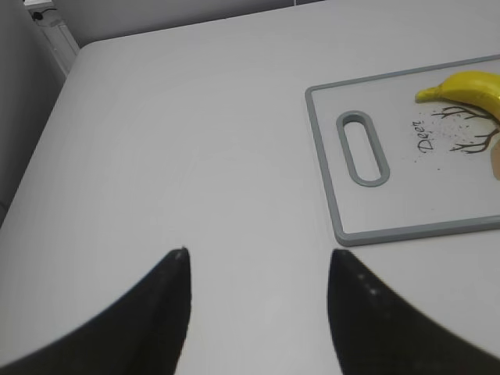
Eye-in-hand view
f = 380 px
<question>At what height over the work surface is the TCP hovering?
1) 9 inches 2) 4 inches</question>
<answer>1) 9 inches</answer>
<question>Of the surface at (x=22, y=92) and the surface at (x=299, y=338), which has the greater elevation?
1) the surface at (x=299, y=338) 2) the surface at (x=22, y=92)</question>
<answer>2) the surface at (x=22, y=92)</answer>
